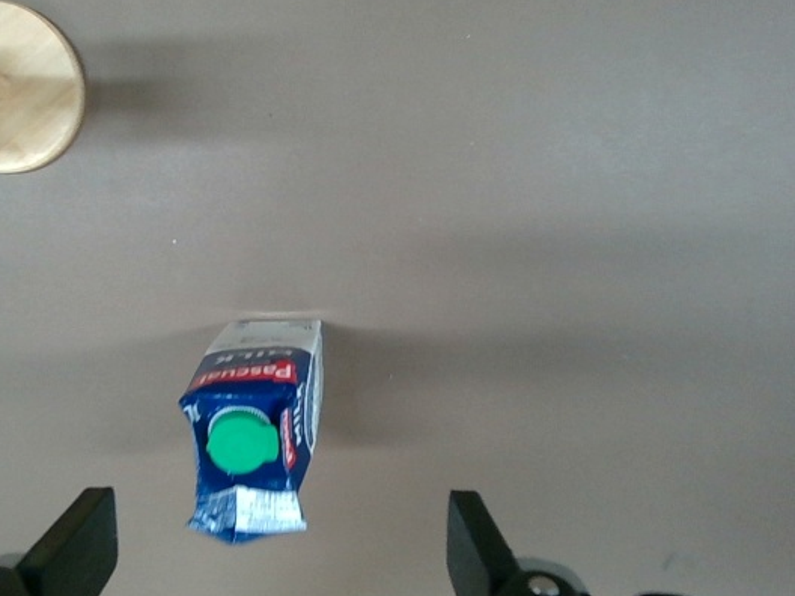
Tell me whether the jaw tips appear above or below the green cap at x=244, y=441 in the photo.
below
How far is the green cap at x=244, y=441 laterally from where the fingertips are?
2.7 centimetres left
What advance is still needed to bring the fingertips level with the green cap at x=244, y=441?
12.9 centimetres
